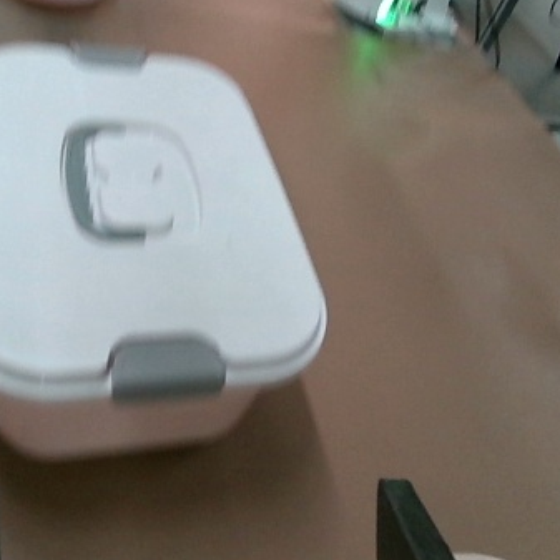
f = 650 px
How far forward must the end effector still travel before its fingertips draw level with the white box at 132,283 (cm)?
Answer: 24.1 cm
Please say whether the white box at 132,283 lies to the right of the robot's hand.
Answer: no
